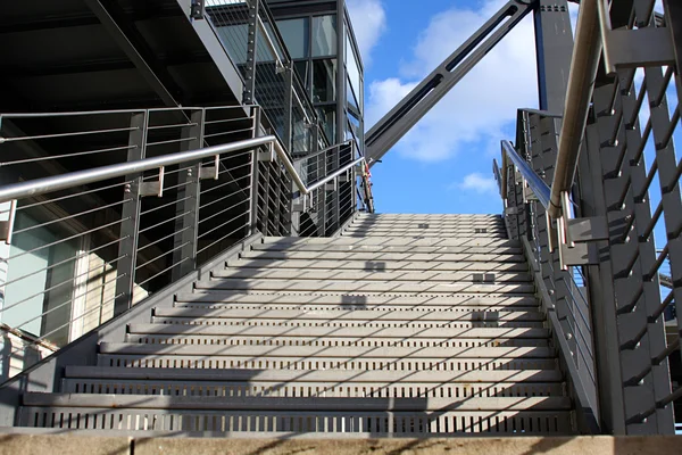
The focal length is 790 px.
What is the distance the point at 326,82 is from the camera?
1395 cm

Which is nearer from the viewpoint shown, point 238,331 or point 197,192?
point 238,331

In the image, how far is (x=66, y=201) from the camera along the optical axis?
7.36 meters

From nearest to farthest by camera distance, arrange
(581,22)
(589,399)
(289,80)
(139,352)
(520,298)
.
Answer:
(581,22)
(589,399)
(139,352)
(520,298)
(289,80)

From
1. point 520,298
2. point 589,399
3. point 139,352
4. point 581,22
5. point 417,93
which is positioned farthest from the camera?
point 417,93

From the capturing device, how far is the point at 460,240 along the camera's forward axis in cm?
635

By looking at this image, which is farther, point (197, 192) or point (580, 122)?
point (197, 192)

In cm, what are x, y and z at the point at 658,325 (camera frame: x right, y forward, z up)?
(93, 233, -29)

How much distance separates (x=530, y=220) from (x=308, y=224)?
5.18 meters

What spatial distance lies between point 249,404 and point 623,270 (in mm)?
1447

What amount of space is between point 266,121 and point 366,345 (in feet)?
12.2

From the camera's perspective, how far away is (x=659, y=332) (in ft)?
7.61

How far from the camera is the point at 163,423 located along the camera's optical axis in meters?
2.96

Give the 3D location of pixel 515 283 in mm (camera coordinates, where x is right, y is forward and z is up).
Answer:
(1091, 4957, -352)

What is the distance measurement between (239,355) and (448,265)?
192 centimetres

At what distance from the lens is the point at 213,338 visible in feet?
13.1

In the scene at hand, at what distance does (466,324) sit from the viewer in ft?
13.8

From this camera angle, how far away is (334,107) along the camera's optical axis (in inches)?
539

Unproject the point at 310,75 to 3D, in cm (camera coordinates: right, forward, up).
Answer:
(-52, 1366, 262)

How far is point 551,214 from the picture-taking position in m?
2.77

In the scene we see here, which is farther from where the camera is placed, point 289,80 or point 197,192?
point 289,80

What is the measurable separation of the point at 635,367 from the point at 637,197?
52 centimetres

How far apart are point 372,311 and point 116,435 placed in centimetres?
246
